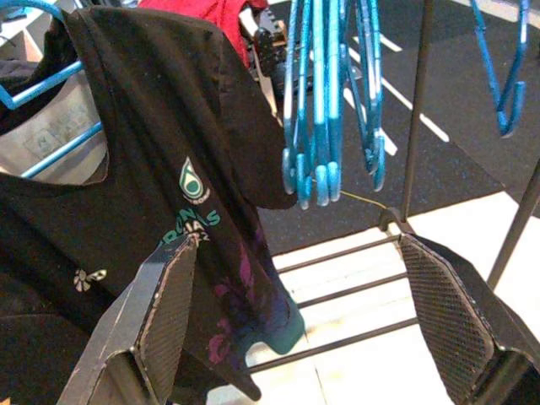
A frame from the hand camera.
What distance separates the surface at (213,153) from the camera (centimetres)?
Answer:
36.0 cm
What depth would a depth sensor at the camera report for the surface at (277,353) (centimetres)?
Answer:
79.9 cm
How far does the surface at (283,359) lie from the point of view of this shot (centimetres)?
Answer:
80.8 cm
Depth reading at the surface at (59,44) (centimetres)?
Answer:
26.9 cm
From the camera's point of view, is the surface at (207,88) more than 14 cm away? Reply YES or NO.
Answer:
YES
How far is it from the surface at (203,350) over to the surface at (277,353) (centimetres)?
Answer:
34.8 cm
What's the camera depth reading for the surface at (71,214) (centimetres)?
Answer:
30.2 cm
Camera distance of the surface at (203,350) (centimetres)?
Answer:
50.1 cm
